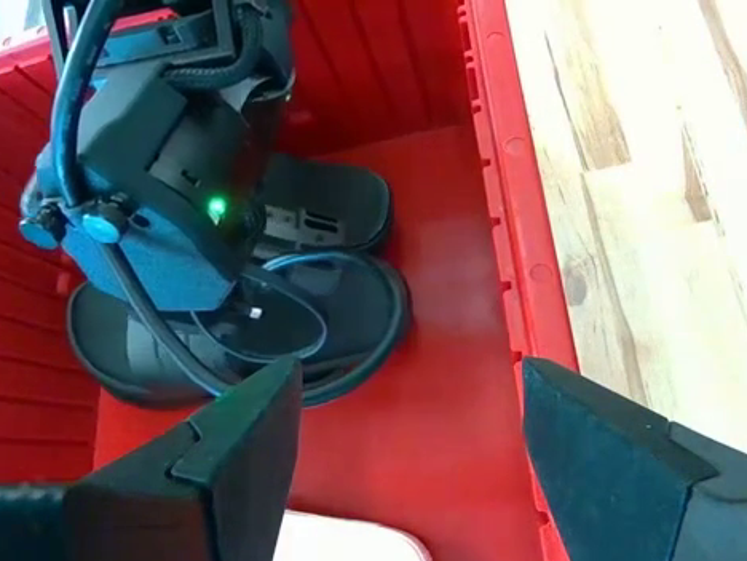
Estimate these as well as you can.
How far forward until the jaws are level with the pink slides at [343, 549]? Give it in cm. 20.3
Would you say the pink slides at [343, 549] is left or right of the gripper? left
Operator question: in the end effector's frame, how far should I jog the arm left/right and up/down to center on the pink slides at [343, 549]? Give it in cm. 3.3 left / 25.9 down
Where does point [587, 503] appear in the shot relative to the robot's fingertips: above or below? below
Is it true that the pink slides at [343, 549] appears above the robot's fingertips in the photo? no
